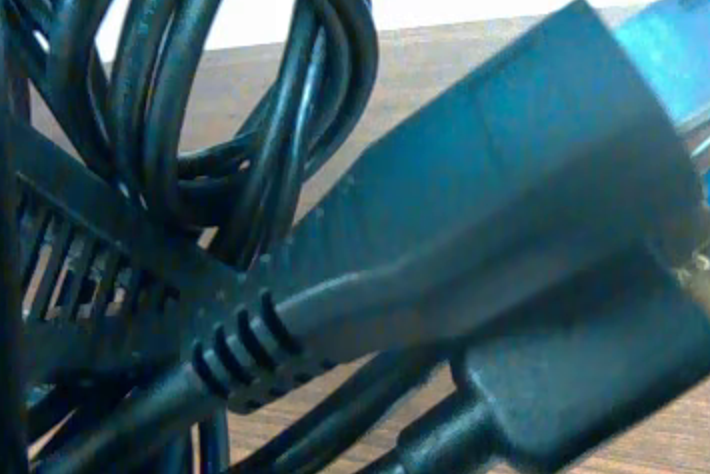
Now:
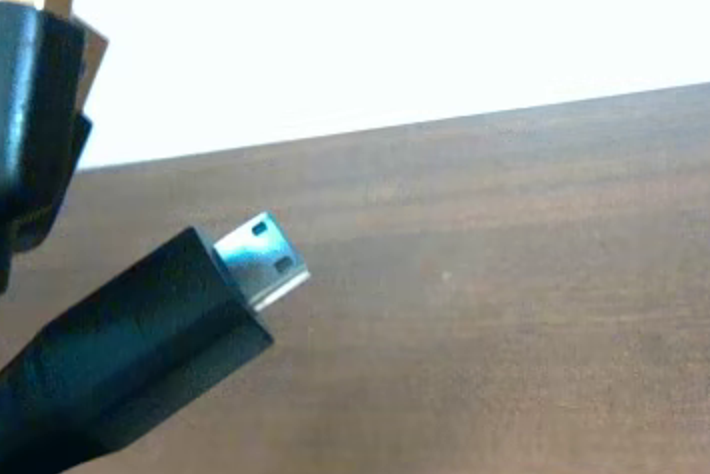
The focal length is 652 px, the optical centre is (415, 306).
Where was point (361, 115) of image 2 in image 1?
[445, 4]
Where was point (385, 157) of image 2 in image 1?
[467, 51]
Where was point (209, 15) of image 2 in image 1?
out of view
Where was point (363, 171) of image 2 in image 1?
[443, 65]
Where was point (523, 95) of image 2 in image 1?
out of view
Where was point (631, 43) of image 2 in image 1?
out of view
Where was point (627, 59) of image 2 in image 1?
out of view
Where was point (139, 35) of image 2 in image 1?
out of view
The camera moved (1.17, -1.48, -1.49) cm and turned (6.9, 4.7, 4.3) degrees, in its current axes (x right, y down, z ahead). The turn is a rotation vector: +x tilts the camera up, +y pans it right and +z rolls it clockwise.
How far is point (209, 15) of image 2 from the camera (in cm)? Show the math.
Match in image 1: out of view, so can't triangulate
Depth ≈ 55.5 cm
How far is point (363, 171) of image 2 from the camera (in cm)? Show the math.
Match in image 1: (443, 65)
Lens distortion: small
Corrected for the turn = (443, 65) rotated by (-6.9, -4.7, -4.3) degrees = (375, 151)
Disparity in y = 151 - 171 = -20 px
Pixels from centre = 151 - 306 = -155 px
Depth = (focal length * move down - pixels from centre * move ahead) / disparity = (652 * (-1.48) - (-155) * (-1.49)) / (-20) = (-964.96 - 230.95) / (-20) = -1195.91 / (-20) = 59.8 cm
